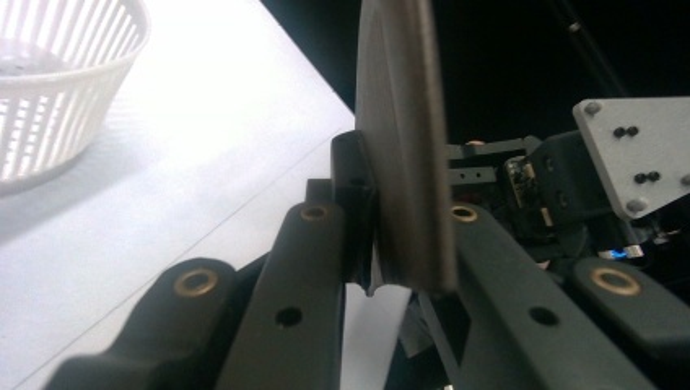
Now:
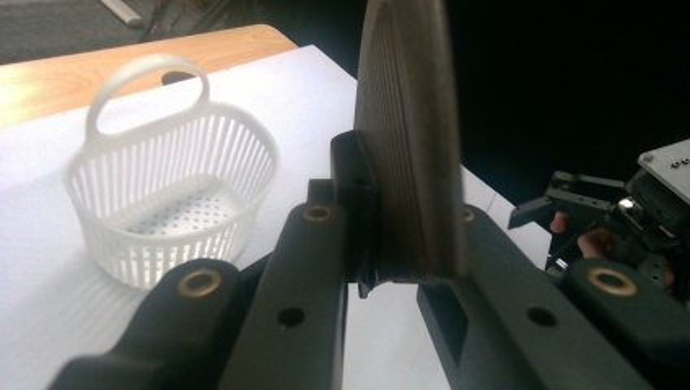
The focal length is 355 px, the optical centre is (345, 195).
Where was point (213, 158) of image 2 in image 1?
[48, 22]
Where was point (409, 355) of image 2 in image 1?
hidden
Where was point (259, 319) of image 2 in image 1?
on the gripper
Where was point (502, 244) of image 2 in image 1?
on the gripper
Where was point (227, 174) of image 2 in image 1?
[69, 53]
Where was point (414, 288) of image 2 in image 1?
hidden
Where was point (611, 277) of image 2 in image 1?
on the gripper
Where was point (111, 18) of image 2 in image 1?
out of view
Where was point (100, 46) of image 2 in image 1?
out of view
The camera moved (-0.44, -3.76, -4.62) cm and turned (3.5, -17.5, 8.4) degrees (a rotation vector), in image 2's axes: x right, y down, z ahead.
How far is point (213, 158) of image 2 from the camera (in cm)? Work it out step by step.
In image 1: (48, 22)
Lens distortion: small
Without the rotation = (48, 22) rotated by (-3.5, 17.5, -8.4) degrees = (187, 105)
Disparity in y = 105 - 158 = -53 px
Pixels from centre = 105 - 195 = -90 px
Depth = (focal length * move down - pixels from centre * move ahead) / disparity = (355 * (-3.76) - (-90) * (-4.62)) / (-53) = (-1334.8 - 415.8) / (-53) = -1750.6 / (-53) = 33.0 cm
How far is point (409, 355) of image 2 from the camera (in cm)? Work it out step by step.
In image 1: hidden, so can't triangulate
Depth by eye ~ 32.0 cm
